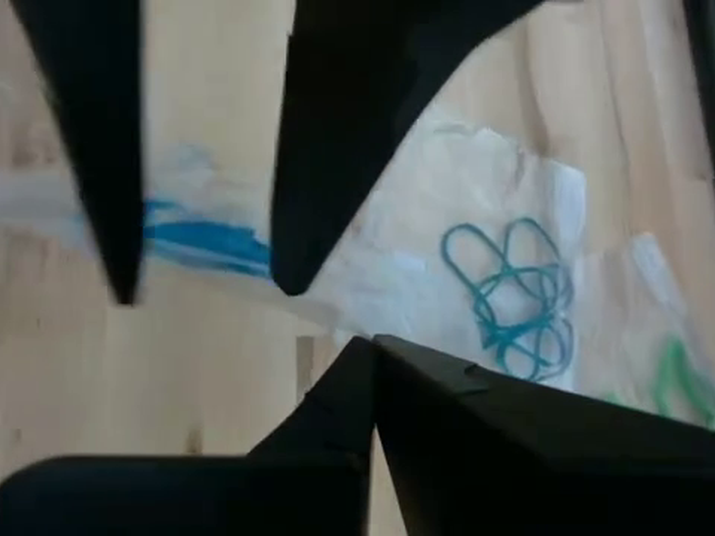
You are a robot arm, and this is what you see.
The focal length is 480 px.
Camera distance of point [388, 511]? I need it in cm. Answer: 25 cm
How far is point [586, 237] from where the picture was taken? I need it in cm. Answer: 34 cm
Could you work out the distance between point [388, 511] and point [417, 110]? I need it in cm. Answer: 22 cm
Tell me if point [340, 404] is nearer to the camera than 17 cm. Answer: Yes
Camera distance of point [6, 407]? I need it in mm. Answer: 191 mm
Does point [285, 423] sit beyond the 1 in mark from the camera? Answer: Yes
